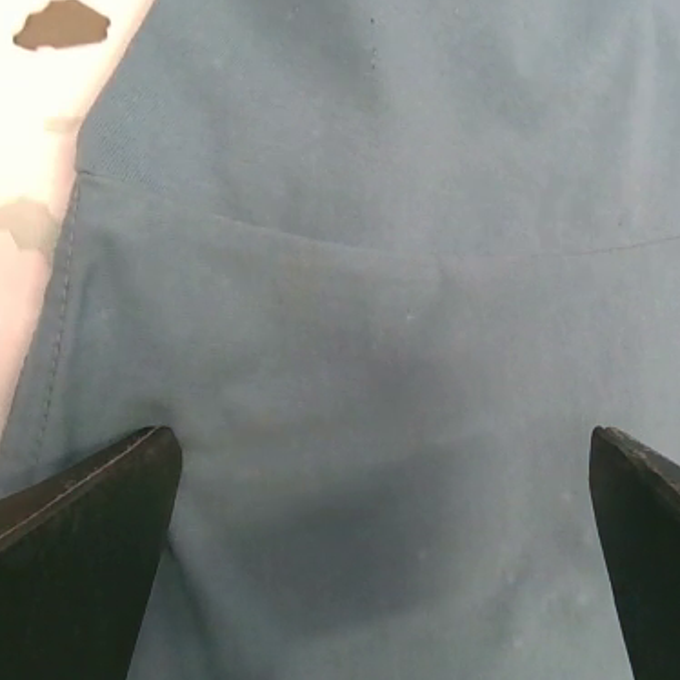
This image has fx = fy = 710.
How far away is the cloth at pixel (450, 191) from the hand's fingertips (millimeters)? Leave out the unit.
72
